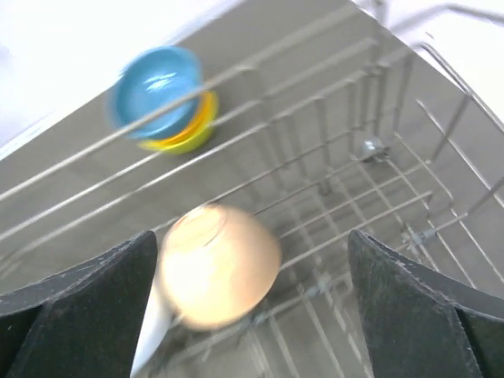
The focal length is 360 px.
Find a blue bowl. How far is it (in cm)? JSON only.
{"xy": [164, 74], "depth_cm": 43.8}
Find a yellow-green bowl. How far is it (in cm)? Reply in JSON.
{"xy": [202, 133], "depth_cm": 44.2}
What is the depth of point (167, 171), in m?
0.48
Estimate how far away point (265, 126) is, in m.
0.48
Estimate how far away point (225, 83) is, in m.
0.52
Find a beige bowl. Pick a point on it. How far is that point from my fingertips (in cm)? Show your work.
Where the fingertips would meet: pixel (251, 238), depth ~ 14.9 cm
Beige bowl: pixel (219, 255), depth ~ 29.7 cm
Forward = object depth - fingertip depth = 29.7 - 14.9 = 14.8 cm
Right of the fingertips ~ -3.1 cm
Down from the fingertips ~ 3.4 cm
Straight-line distance = sqrt(forward**2 + right**2 + down**2) = sqrt(14.8**2 + (-3.1)**2 + 3.4**2) = 15.5 cm
